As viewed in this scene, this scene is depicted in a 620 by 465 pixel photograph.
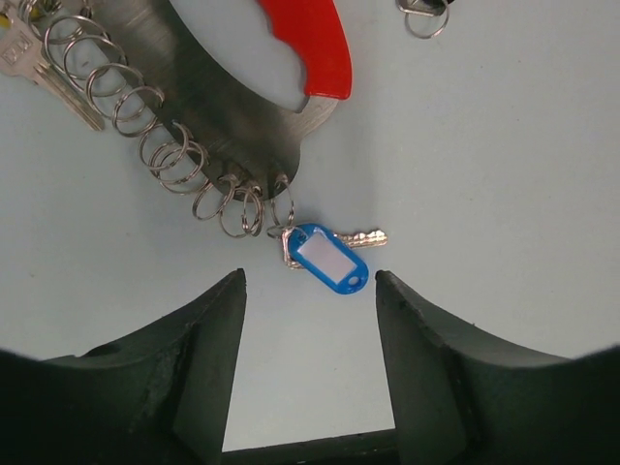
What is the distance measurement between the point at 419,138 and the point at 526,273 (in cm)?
10.2

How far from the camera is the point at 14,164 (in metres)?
0.163

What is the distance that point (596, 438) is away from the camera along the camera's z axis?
1.55 inches

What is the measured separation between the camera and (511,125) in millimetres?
186

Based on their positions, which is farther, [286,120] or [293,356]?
[293,356]

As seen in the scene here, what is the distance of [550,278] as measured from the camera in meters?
0.216

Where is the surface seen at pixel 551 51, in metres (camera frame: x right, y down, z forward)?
(0.113, -0.087, 0.178)

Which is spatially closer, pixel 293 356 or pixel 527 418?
pixel 527 418

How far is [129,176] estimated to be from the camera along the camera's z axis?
0.171 meters

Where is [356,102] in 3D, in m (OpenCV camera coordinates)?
(0.020, -0.061, 0.174)

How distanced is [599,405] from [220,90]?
0.164 m

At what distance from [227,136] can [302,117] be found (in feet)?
0.115

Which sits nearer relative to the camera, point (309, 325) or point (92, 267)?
point (92, 267)

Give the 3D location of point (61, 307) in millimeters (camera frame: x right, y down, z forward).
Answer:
(-125, 36, 186)

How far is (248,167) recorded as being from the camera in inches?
6.90

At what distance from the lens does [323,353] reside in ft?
0.700

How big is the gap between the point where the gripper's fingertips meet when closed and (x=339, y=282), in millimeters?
49

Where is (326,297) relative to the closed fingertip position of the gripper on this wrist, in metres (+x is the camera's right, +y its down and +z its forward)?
(0.009, 0.016, 0.053)

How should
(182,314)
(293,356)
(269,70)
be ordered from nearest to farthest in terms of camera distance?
(182,314), (269,70), (293,356)

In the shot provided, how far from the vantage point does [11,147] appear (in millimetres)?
161

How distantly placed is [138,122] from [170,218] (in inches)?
1.76

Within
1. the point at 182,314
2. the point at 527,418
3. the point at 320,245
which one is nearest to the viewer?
the point at 527,418

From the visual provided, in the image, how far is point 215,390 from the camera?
0.105 meters

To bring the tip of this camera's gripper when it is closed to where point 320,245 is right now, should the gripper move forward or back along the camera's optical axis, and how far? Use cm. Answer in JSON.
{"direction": "forward", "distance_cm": 4.0}

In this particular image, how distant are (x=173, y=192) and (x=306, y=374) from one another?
4.88 inches

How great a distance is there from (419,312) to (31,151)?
17.3 cm

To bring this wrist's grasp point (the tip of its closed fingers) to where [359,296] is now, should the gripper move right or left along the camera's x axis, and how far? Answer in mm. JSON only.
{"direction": "right", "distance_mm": 27}
